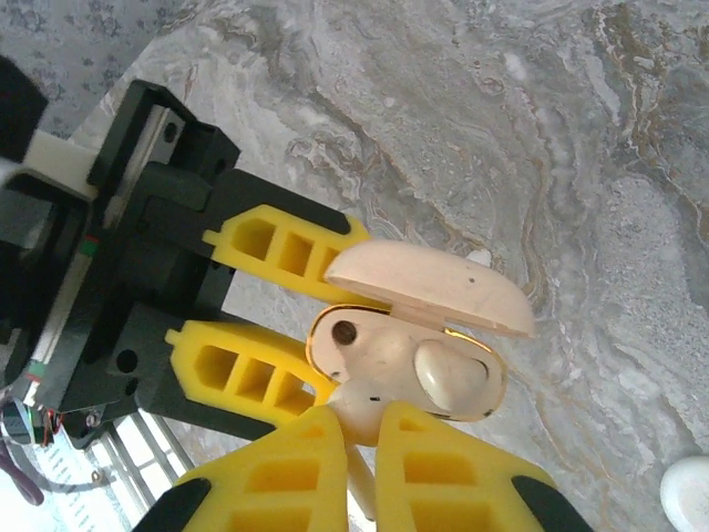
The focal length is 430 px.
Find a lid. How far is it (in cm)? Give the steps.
Pixel: (424, 282)
Edge pixels: (331, 264), (530, 305)
Size in pixels = √((530 - 331)² + (305 - 264)²) = 203 px
Physical size ≈ 4.8 cm
Depth = focal length × physical size / size in pixels = 430 × 4.8 / 203 = 10.2 cm
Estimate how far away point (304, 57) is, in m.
0.466
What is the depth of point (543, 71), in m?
0.367
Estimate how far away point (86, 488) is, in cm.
40.6
